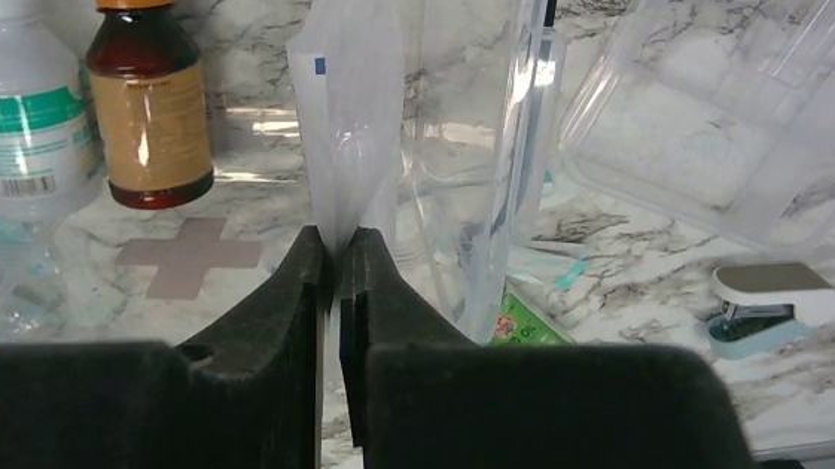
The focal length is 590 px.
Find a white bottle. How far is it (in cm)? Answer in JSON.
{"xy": [15, 73], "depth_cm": 22.0}
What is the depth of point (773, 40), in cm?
27.7
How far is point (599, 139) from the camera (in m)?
0.29
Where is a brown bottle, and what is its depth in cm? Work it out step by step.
Position in the image: (145, 66)
Endpoints: (93, 89), (201, 75)
Apparent size = √((201 - 93)² + (89 - 75)²) = 109 px
Actual size ≈ 4.1 cm
Distance = focal length × actual size / apparent size = 590 × 4.1 / 109 = 22.2 cm
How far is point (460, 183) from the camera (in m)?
0.30
